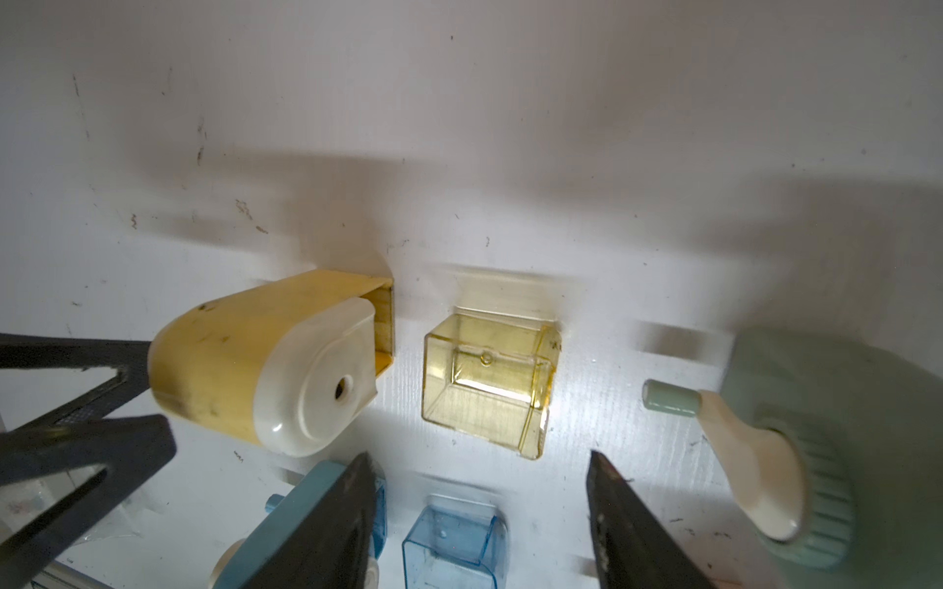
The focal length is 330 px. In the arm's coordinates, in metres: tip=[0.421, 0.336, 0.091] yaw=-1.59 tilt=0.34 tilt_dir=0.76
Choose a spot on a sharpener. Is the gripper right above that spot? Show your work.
Sharpener: pixel (256, 366)
Where the gripper would land: (511, 365)
Gap right in the image ≈ -0.071 m
Gap up in the image ≈ 0.026 m
Image right, in the arm's axes = (cos(yaw), sin(yaw)) = (cos(-1.59), sin(-1.59)) = (-0.019, -1.000)
Image up, in the arm's axes = (-sin(yaw), cos(yaw)) = (1.000, -0.019)
Move = gap right × image right + gap up × image up = -0.071 × (-0.019, -1.000) + 0.026 × (1.000, -0.019) = (0.027, 0.071) m
Goal = tip + move = (0.421, 0.336) + (0.027, 0.071) = (0.448, 0.407) m
Length of the move = √(0.027² + 0.071²) = 0.076 m
Lined up (within 0.02 m)? 0.076 ≥ 0.02, so no
